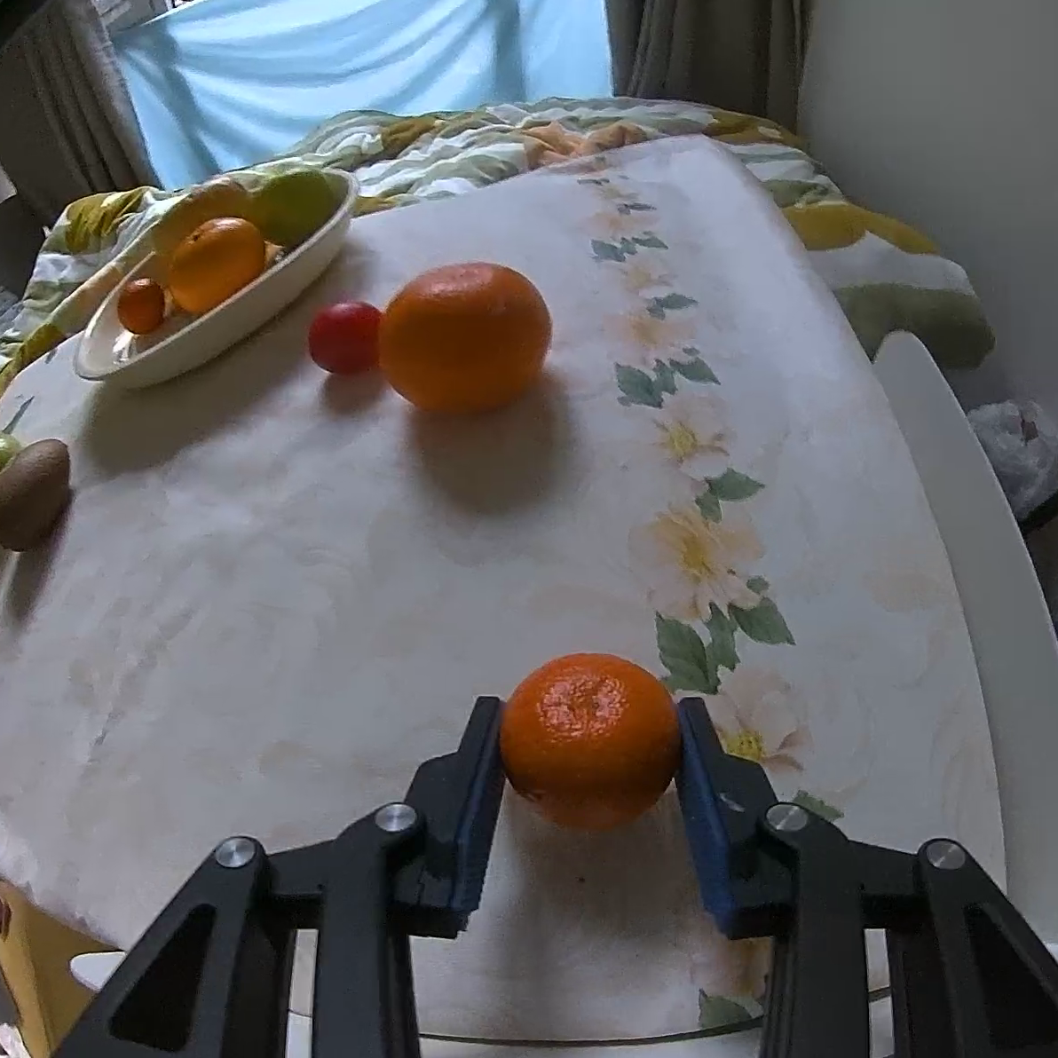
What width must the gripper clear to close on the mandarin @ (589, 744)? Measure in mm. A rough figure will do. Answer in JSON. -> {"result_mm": 35}
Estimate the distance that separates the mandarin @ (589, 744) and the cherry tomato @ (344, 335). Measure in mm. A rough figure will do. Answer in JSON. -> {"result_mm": 176}
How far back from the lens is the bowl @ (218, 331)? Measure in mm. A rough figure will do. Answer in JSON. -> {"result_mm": 190}
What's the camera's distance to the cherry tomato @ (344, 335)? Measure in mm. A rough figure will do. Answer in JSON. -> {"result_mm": 181}
